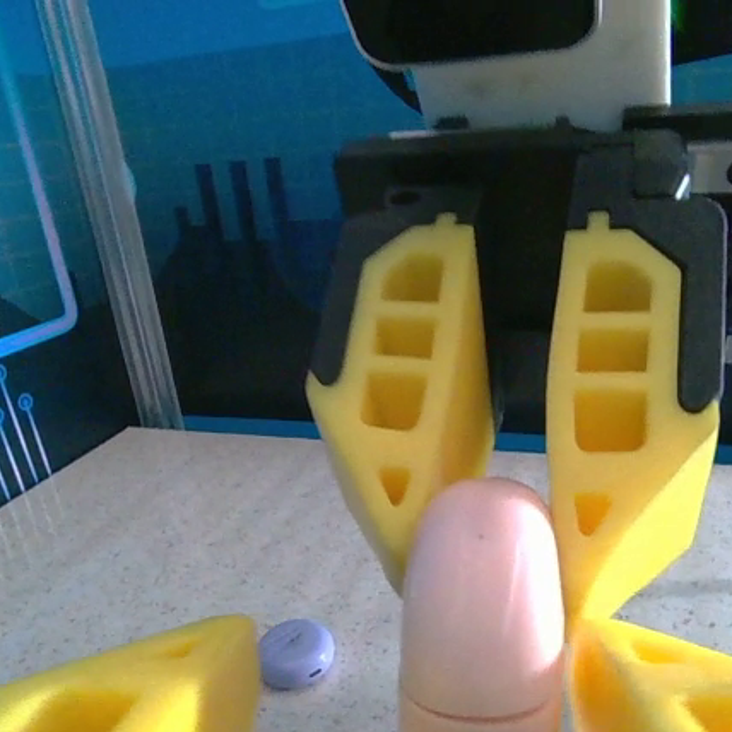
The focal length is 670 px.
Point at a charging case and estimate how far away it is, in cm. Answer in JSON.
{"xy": [481, 635], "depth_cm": 7.5}
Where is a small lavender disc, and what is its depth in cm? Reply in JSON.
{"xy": [296, 650], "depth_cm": 41.1}
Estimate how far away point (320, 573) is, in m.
0.516
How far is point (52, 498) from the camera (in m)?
0.673
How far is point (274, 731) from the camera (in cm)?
38.1
